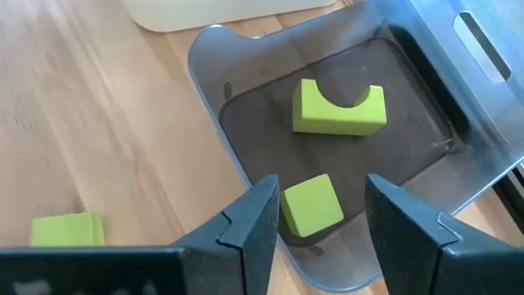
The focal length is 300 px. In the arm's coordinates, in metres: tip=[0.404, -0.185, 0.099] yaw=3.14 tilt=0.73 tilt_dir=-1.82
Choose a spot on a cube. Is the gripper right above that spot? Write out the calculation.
Cube: pixel (313, 205)
Spot straight below the gripper: (289, 208)
Error right in the image ≈ 0.014 m
Error up in the image ≈ 0.002 m
Image right, in the arm's axes = (cos(yaw), sin(yaw)) = (cos(3.14), sin(3.14)) = (-1.000, 0.002)
Image up, in the arm's axes = (-sin(yaw), cos(yaw)) = (-0.002, -1.000)
Move = error right × image right + error up × image up = 0.014 × (-1.000, 0.002) + 0.002 × (-0.002, -1.000) = (-0.014, -0.002) m
Goal = tip + move = (0.404, -0.185) + (-0.014, -0.002) = (0.390, -0.187) m
Length of the move = √((-0.014)² + (-0.002)²) = 0.014 m
Lined up (within 0.02 m)? 0.014 < 0.02, so yes
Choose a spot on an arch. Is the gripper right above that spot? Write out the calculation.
Arch: pixel (337, 110)
Spot straight below the gripper: (289, 208)
Error right in the image ≈ 0.032 m
Error up in the image ≈ 0.065 m
Image right, in the arm's axes = (cos(yaw), sin(yaw)) = (cos(3.14), sin(3.14)) = (-1.000, 0.002)
Image up, in the arm's axes = (-sin(yaw), cos(yaw)) = (-0.002, -1.000)
Move = error right × image right + error up × image up = 0.032 × (-1.000, 0.002) + 0.065 × (-0.002, -1.000) = (-0.032, -0.065) m
Goal = tip + move = (0.404, -0.185) + (-0.032, -0.065) = (0.372, -0.250) m
Length of the move = √((-0.032)² + (-0.065)²) = 0.072 m
Lined up (within 0.02 m)? 0.072 ≥ 0.02, so no
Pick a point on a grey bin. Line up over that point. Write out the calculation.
Grey bin: pixel (428, 71)
Spot straight below the gripper: (289, 208)
Error right in the image ≈ 0.125 m
Error up in the image ≈ 0.120 m
Image right, in the arm's axes = (cos(yaw), sin(yaw)) = (cos(3.14), sin(3.14)) = (-1.000, 0.002)
Image up, in the arm's axes = (-sin(yaw), cos(yaw)) = (-0.002, -1.000)
Move = error right × image right + error up × image up = 0.125 × (-1.000, 0.002) + 0.120 × (-0.002, -1.000) = (-0.125, -0.120) m
Goal = tip + move = (0.404, -0.185) + (-0.125, -0.120) = (0.279, -0.305) m
Length of the move = √((-0.125)² + (-0.120)²) = 0.173 m
Lined up already (within 0.02 m)? 0.173 ≥ 0.02, so no
